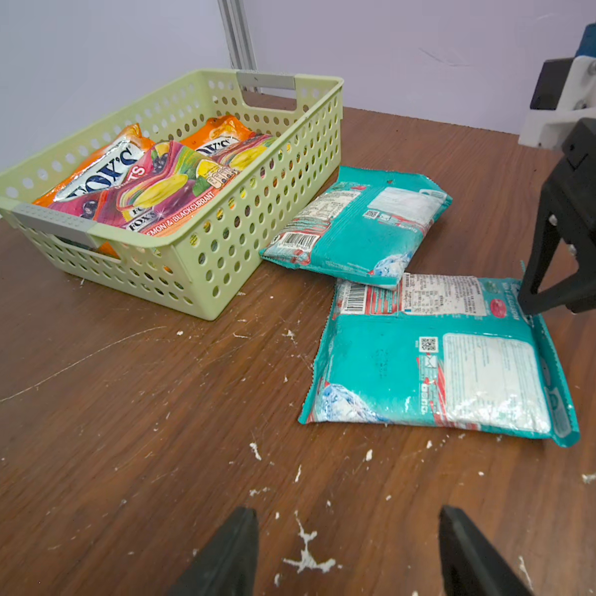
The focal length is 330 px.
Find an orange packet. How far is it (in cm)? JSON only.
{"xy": [225, 131], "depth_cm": 45.0}
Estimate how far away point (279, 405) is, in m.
0.231
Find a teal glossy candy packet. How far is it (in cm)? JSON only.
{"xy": [433, 352], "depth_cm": 22.2}
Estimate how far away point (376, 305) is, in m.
0.254
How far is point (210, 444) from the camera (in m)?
0.216
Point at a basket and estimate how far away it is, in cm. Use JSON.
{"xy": [188, 269], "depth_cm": 23.6}
